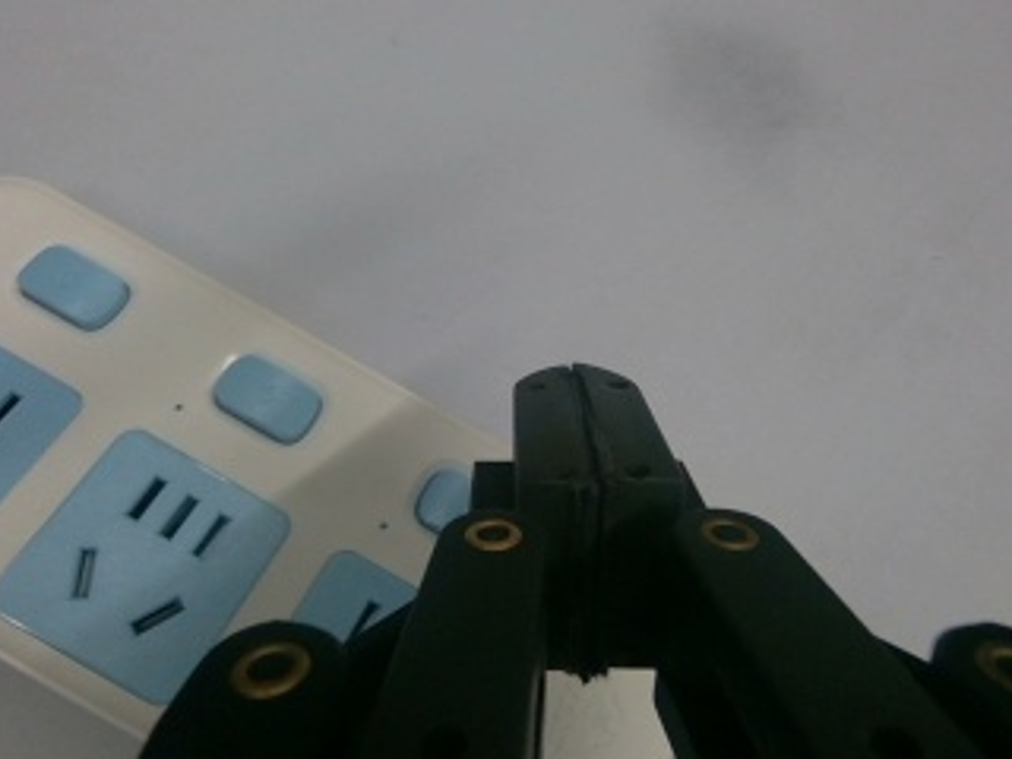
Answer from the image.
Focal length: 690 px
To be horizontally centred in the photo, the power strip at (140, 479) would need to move right.
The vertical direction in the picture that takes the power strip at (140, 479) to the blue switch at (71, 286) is up.
